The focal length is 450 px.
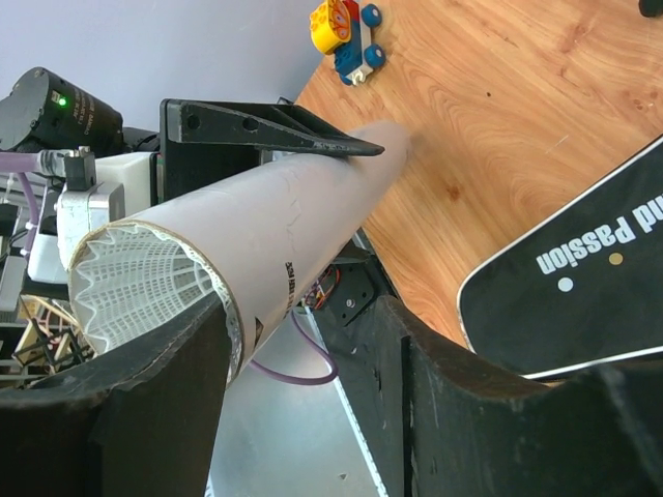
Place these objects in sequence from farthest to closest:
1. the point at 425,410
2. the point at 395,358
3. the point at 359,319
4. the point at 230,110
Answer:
the point at 359,319 > the point at 230,110 > the point at 395,358 > the point at 425,410

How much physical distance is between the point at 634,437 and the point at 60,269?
0.573 meters

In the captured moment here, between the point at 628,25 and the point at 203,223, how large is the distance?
391 millimetres

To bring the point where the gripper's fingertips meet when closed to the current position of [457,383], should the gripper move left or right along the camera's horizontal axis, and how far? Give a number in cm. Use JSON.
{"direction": "right", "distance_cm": 3.0}

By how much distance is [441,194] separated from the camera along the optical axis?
18.40 inches

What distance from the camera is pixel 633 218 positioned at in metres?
0.318

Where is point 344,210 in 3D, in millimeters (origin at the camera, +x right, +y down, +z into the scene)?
(6, -20, 229)

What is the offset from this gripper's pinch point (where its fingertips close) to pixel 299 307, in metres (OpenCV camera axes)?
(-0.034, 0.063, 0.460)

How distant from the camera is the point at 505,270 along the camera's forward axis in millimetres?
380

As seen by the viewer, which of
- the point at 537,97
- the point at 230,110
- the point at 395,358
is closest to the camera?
the point at 395,358

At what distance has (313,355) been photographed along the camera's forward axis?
0.571 meters

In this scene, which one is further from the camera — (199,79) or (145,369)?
(199,79)

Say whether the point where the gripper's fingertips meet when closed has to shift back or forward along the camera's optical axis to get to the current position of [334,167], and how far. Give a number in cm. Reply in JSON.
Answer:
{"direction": "forward", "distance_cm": 10.5}

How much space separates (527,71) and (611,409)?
452 mm

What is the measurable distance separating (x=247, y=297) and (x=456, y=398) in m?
0.087

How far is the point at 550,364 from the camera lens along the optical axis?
339 mm

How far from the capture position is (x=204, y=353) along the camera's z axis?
0.357 ft

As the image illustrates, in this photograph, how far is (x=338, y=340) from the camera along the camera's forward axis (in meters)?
0.542

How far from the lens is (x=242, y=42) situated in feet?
2.132

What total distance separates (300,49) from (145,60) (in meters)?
0.232

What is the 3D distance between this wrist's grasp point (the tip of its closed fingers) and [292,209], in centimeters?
4.9

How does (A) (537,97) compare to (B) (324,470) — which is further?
(B) (324,470)

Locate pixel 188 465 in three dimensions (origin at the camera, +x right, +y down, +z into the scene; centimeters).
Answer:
(-3.1, 4.7, 9.6)

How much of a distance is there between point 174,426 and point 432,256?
1.313 ft

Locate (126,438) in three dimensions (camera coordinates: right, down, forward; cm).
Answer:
(-3.1, 2.9, 6.7)

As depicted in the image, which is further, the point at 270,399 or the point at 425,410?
the point at 270,399

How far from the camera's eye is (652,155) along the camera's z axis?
12.41 inches
